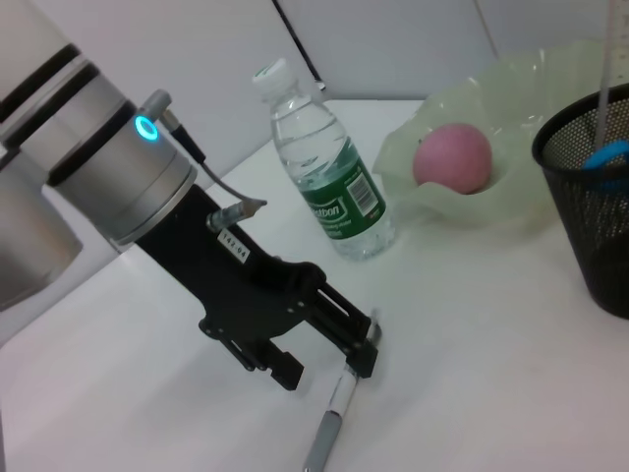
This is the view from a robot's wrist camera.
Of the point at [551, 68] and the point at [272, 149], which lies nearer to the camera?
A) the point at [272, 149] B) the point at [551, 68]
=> B
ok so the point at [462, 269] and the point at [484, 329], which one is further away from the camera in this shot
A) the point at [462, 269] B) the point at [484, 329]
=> A
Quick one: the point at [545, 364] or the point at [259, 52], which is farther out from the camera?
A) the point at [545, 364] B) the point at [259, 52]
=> B
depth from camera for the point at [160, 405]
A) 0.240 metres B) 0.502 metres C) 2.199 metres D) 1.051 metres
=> B
